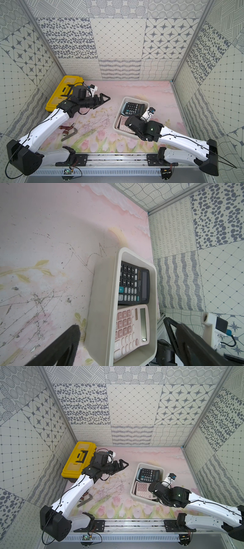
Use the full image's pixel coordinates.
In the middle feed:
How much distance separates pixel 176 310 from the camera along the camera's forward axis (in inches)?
28.07

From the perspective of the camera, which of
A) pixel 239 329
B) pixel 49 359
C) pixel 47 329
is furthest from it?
pixel 239 329

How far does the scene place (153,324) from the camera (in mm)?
363

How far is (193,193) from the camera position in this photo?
585 mm

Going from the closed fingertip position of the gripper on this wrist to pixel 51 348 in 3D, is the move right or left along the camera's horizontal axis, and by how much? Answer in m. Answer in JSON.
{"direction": "left", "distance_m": 0.052}

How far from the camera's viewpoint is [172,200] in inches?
25.87

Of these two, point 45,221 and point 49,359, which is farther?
point 45,221

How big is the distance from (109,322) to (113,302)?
0.038 metres

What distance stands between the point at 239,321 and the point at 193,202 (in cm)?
66.5

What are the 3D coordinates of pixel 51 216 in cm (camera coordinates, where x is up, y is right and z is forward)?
(14.5, -18.9, 28.5)

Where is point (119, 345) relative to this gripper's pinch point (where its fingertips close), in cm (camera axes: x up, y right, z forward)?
(-13.3, -1.0, 18.9)

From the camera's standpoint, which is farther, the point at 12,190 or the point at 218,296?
the point at 218,296

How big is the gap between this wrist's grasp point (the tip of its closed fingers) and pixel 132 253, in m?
0.224

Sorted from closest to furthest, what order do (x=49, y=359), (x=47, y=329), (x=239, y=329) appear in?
(x=49, y=359) → (x=47, y=329) → (x=239, y=329)

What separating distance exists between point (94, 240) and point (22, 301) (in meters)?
0.251

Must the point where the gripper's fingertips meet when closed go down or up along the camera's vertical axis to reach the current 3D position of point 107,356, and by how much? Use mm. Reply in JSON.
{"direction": "down", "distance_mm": 103}

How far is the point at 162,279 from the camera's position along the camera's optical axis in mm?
763

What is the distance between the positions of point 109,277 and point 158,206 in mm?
708

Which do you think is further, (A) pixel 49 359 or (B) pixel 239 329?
(B) pixel 239 329

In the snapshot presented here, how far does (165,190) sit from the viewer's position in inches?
22.95

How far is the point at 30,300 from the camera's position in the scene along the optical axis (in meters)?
0.244

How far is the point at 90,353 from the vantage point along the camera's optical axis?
0.274 meters

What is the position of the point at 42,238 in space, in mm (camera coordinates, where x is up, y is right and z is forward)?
(85, -198, 268)

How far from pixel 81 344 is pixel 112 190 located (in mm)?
587

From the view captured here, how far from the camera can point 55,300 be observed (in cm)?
27.6

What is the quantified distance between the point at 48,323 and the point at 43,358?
0.246m

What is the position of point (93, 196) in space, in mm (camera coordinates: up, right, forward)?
(280, -106, 393)
